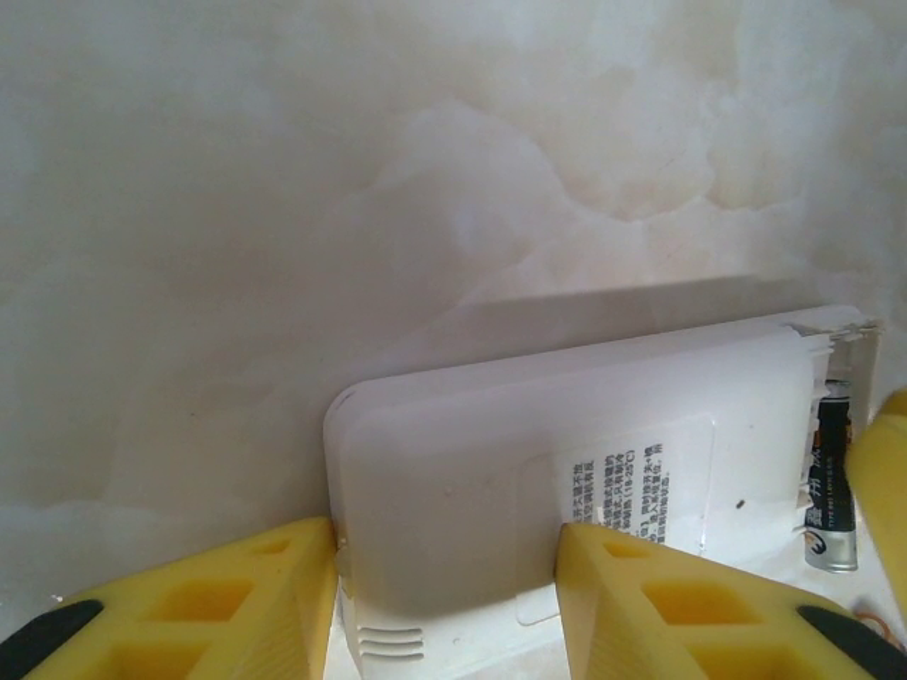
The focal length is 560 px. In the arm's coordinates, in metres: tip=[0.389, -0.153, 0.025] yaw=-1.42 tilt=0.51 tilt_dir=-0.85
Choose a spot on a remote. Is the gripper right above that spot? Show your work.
Remote: at (567, 454)
Where the gripper would land: (448, 548)
Gap right in the image ≈ 0.017 m
Gap up in the image ≈ 0.018 m
Image right, in the arm's axes = (cos(yaw), sin(yaw)) = (cos(-1.42), sin(-1.42)) = (0.150, -0.989)
Image up, in the arm's axes = (-sin(yaw), cos(yaw)) = (0.989, 0.150)
Move = gap right * image right + gap up * image up = 0.017 * (0.150, -0.989) + 0.018 * (0.989, 0.150) = (0.020, -0.014) m
Goal = tip + move = (0.389, -0.153) + (0.020, -0.014) = (0.409, -0.167) m
Distance to move = sqrt(0.020^2 + (-0.014)^2) = 0.024 m
Lined up (within 0.02 m)? 0.024 >= 0.02, so no
